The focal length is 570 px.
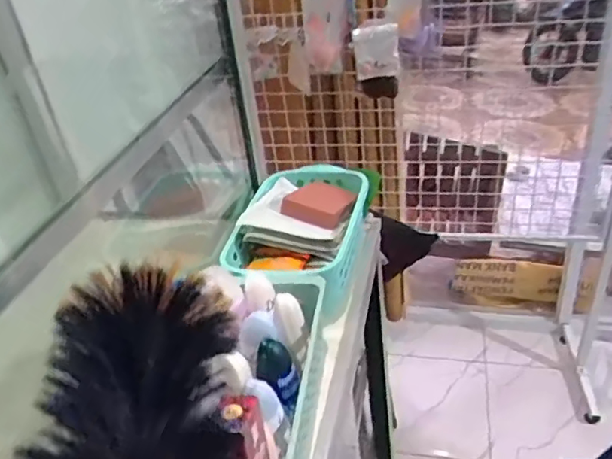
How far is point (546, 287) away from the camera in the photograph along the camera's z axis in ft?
6.45

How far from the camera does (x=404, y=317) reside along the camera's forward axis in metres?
1.95

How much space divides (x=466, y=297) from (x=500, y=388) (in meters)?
0.43

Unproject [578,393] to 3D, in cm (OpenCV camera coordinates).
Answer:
(82.3, 49.6, 173.2)

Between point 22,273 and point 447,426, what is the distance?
1.51m

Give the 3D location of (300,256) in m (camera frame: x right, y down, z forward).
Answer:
(-0.006, 0.030, 0.655)

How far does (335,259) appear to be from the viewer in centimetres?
62.5

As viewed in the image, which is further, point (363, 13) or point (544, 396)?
point (544, 396)

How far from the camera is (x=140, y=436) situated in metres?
0.34

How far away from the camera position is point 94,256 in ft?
2.10

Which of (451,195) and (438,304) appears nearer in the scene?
(451,195)

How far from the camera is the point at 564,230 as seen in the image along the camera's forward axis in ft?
5.87

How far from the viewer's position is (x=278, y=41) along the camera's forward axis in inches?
52.79

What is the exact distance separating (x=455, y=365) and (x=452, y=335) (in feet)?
0.37

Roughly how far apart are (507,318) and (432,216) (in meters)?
0.62

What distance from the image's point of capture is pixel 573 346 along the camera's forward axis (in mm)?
1874

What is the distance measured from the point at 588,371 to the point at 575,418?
0.20 metres

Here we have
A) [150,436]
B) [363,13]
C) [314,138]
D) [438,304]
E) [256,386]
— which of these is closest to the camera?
[150,436]

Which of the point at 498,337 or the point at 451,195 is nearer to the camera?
the point at 451,195

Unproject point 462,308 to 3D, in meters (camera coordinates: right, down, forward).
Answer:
(0.573, 0.288, 2.100)

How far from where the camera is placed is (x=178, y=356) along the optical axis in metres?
0.36

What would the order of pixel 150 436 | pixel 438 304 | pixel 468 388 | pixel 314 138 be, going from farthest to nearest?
pixel 438 304 → pixel 468 388 → pixel 314 138 → pixel 150 436

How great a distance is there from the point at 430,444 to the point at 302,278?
133.2 cm
